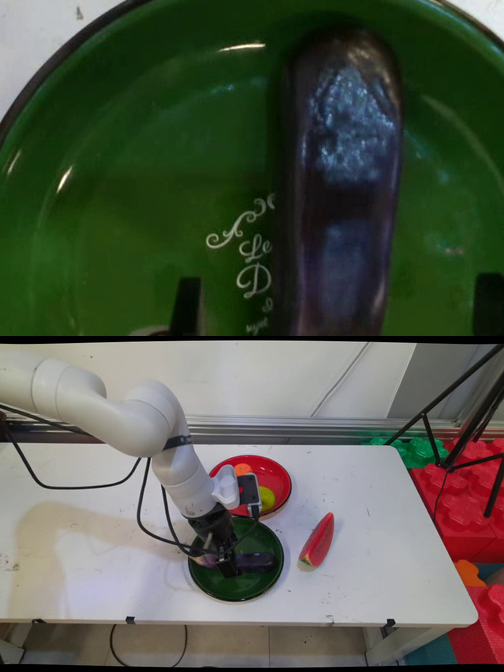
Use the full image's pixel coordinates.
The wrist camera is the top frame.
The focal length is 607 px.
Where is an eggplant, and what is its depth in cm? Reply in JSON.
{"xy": [343, 209], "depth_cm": 20.7}
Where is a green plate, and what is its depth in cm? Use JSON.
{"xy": [53, 199], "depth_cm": 23.2}
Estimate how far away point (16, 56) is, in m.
0.239
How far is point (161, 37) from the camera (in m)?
0.219
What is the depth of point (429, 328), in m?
0.241
